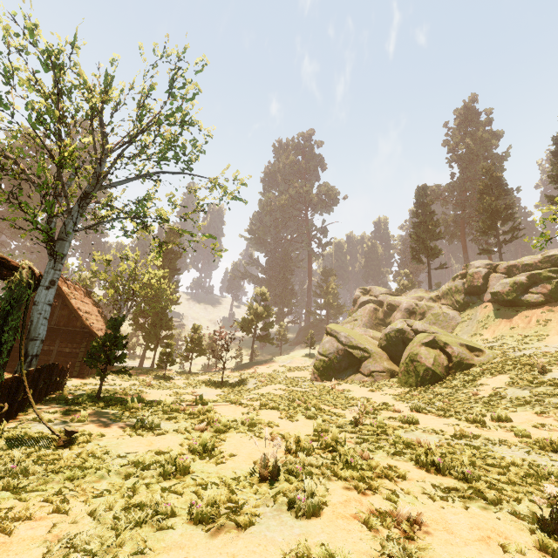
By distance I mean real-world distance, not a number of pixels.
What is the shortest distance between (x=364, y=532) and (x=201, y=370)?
1949 inches

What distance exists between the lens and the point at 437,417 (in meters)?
11.3

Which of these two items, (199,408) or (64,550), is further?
(199,408)

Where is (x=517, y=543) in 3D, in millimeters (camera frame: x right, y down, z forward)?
(3163, 3510, 3701)

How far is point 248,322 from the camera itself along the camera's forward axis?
40.6m

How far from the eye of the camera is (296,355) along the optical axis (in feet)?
138

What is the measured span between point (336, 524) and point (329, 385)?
17.9 metres

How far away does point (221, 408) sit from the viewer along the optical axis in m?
11.4

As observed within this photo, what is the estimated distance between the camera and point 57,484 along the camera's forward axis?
14.7 feet

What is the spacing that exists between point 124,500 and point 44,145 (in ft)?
41.9

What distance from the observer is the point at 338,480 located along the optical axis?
5.38 metres

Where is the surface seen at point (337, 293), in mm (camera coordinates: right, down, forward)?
(13441, 3285, 63719)

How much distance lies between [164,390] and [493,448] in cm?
2000

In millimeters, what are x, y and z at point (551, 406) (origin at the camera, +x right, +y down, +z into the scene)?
(10384, 4868, 10633)

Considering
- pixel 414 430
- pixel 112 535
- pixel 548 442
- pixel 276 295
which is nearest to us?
pixel 112 535

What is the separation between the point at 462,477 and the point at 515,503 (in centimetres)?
93

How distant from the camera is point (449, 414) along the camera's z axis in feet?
36.8

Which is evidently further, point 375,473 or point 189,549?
point 375,473

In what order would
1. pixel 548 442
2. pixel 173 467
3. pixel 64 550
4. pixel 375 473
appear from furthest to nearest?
pixel 548 442 > pixel 375 473 > pixel 173 467 > pixel 64 550

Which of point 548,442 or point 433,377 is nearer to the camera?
point 548,442

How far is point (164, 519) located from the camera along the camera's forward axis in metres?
3.79

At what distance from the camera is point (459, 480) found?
564cm

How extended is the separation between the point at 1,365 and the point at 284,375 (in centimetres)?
2447
